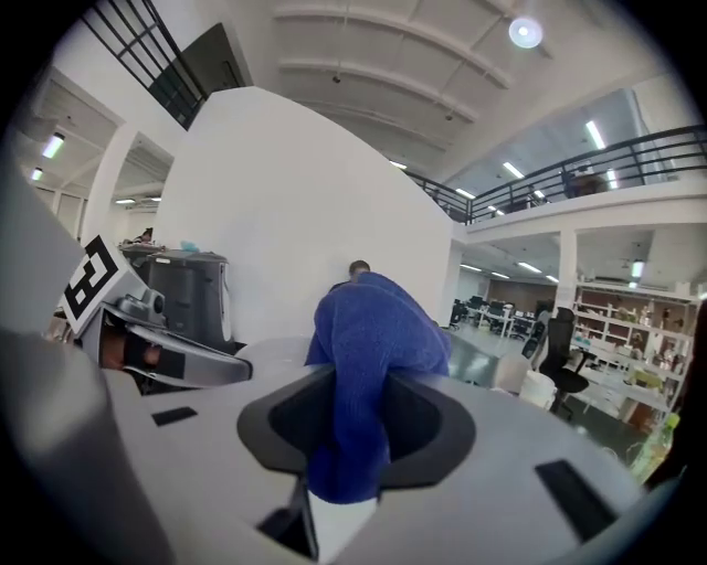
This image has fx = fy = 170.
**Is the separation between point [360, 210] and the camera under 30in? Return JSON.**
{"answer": false}

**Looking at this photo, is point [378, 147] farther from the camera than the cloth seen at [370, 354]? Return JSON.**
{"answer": true}

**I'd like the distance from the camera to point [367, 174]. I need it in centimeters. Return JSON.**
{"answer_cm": 166.2}

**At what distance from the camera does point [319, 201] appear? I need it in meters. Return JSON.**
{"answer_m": 1.574}

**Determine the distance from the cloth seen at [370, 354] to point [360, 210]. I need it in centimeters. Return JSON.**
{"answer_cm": 179.1}

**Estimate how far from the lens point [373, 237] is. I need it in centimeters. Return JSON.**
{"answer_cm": 175.4}

